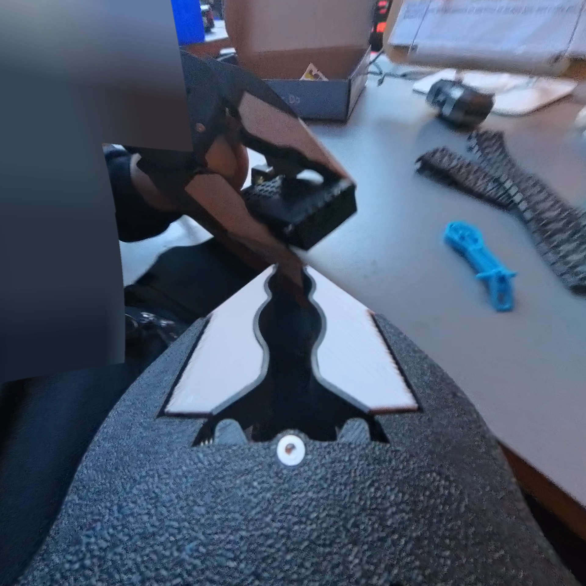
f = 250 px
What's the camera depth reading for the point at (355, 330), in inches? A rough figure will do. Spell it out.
three inches
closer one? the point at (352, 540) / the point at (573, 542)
the point at (352, 540)
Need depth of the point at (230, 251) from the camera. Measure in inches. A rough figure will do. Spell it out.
twelve inches
